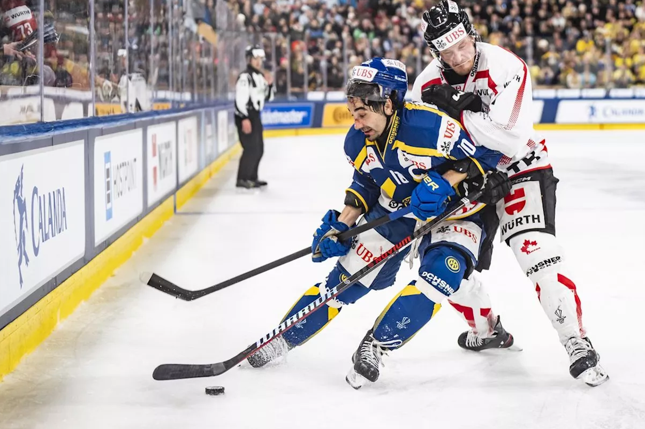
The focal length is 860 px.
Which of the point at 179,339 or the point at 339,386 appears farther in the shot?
the point at 179,339

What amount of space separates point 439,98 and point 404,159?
0.93 feet

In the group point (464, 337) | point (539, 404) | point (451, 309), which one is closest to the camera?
point (539, 404)

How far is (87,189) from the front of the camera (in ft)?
13.2

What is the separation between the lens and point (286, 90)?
56.4 feet

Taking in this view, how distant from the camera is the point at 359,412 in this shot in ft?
8.26

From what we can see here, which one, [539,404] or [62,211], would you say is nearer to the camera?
[539,404]

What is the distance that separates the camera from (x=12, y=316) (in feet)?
9.65

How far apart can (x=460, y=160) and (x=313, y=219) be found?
13.0ft

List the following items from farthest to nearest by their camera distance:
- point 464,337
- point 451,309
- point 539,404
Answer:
point 451,309, point 464,337, point 539,404

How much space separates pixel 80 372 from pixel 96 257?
4.68 feet

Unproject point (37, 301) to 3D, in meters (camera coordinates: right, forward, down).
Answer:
(-1.08, 3.26, 0.33)

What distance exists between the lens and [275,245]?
5607 millimetres

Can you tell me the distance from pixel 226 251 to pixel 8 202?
2.59 metres

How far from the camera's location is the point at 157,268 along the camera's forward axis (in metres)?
4.87

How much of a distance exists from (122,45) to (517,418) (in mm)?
3805

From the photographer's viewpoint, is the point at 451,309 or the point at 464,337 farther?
the point at 451,309

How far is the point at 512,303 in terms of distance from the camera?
4.01 metres

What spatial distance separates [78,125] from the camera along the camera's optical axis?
156 inches

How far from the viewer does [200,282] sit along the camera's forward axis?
14.8ft

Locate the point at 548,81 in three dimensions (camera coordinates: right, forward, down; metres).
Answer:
(4.62, 17.58, -2.73)

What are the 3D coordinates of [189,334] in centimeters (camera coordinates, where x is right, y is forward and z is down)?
(-53, 347, 48)

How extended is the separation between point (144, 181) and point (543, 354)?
3296 millimetres
